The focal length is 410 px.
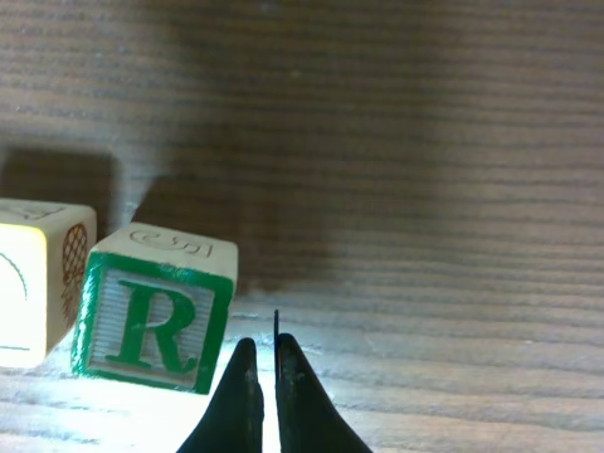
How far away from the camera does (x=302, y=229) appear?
113 mm

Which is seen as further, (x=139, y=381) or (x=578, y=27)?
(x=578, y=27)

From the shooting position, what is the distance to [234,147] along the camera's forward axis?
0.106 metres

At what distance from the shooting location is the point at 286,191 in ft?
0.361

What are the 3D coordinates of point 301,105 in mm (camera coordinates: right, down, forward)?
(0, -32, 107)

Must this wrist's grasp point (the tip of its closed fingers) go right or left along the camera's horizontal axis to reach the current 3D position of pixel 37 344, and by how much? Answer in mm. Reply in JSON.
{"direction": "left", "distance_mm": 43}

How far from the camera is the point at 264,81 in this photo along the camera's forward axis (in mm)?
104

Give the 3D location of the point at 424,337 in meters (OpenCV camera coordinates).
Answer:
(0.036, 0.033, 0.124)

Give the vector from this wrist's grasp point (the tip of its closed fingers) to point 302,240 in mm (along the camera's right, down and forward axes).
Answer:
(10, -30, 19)

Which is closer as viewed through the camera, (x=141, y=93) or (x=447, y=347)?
(x=141, y=93)

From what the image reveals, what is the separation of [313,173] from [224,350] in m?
0.056

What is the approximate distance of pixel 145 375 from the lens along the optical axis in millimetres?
82

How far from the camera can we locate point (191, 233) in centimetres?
10.8

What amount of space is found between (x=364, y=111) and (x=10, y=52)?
9.0 centimetres

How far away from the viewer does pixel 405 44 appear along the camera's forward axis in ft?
0.355

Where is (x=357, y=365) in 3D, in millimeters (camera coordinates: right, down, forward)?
(16, 41, 122)

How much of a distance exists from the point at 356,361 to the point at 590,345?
7.2cm

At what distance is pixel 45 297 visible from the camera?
0.252 feet

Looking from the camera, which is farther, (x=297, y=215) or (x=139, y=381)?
(x=297, y=215)

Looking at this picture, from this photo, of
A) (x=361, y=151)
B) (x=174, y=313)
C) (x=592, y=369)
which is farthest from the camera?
(x=592, y=369)

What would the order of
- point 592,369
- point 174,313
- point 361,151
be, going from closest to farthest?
1. point 174,313
2. point 361,151
3. point 592,369

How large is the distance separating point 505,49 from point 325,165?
0.183 ft

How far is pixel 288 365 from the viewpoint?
78 millimetres

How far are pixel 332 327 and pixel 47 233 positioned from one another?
78 mm

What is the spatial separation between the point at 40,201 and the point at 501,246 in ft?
0.416

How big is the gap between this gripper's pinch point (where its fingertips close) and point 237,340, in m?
0.023

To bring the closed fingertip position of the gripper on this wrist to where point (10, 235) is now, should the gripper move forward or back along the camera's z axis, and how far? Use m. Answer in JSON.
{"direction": "back", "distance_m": 0.021}
